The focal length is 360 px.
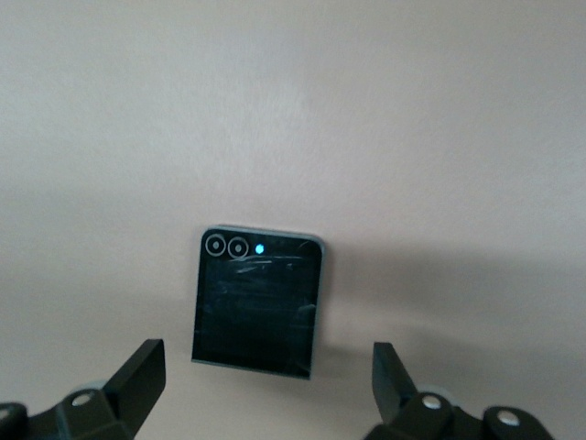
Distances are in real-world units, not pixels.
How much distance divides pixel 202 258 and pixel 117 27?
152 mm

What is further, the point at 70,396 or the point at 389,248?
the point at 389,248

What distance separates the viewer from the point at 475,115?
7.67 inches

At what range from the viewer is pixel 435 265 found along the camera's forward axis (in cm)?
20.3

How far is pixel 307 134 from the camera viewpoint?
0.679ft

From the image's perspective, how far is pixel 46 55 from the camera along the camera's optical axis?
0.224m

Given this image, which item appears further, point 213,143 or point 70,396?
point 213,143

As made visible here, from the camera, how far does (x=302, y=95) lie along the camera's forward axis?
0.206m

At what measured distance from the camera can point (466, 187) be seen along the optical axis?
198mm

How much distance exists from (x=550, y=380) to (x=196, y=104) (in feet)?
0.858

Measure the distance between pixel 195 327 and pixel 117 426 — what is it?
5.10 inches

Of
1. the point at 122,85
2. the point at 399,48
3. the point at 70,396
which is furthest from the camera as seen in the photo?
the point at 122,85

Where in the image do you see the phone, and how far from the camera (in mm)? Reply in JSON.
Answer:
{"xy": [258, 302], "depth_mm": 211}

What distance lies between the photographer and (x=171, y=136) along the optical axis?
8.55 inches

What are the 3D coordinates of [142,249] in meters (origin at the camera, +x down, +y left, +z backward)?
(0.018, 0.097, -0.224)

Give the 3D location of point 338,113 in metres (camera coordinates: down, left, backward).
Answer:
(-0.062, -0.025, -0.204)

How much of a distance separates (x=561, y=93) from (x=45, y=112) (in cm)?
30.7

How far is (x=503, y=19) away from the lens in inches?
7.47
